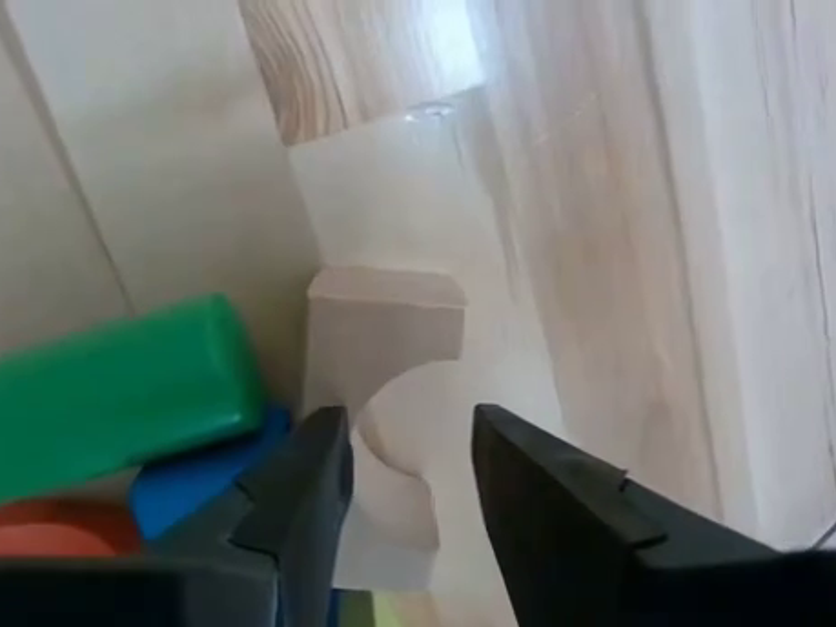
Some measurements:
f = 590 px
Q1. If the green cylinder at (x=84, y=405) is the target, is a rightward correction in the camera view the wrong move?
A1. Yes.

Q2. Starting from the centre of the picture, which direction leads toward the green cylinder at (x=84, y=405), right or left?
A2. Left.

